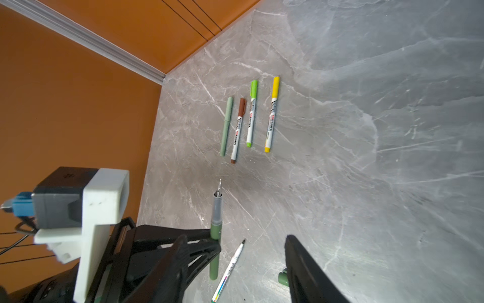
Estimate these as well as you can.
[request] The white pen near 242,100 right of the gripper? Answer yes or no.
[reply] yes
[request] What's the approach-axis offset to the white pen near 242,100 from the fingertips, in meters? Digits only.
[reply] 0.333
